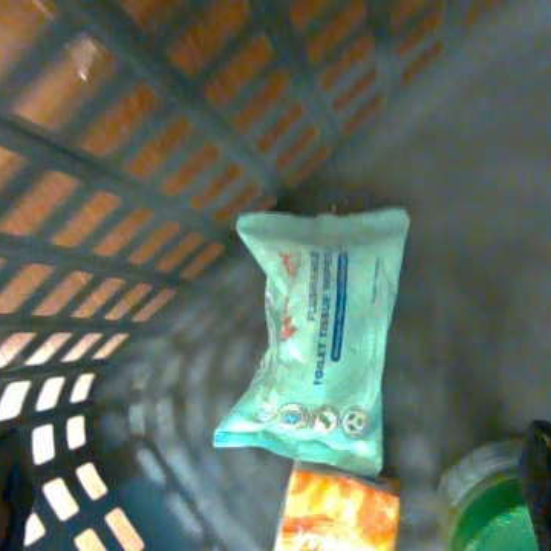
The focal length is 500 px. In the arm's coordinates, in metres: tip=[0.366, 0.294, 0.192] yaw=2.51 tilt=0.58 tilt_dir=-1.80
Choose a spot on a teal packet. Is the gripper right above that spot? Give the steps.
Teal packet: pixel (305, 414)
Spot straight below the gripper: (350, 374)
Gap right in the image ≈ -0.019 m
Gap up in the image ≈ -0.018 m
Image right, in the arm's axes = (cos(yaw), sin(yaw)) = (cos(2.51), sin(2.51)) = (-0.807, 0.590)
Image up, in the arm's axes = (-sin(yaw), cos(yaw)) = (-0.590, -0.807)
Move = gap right × image right + gap up × image up = -0.019 × (-0.807, 0.590) + (-0.018) × (-0.590, -0.807) = (0.026, 0.003) m
Goal = tip + move = (0.366, 0.294) + (0.026, 0.003) = (0.392, 0.297) m
Length of the move = √(0.026² + 0.003²) = 0.026 m
Lined up (within 0.02 m)? 0.026 ≥ 0.02, so no
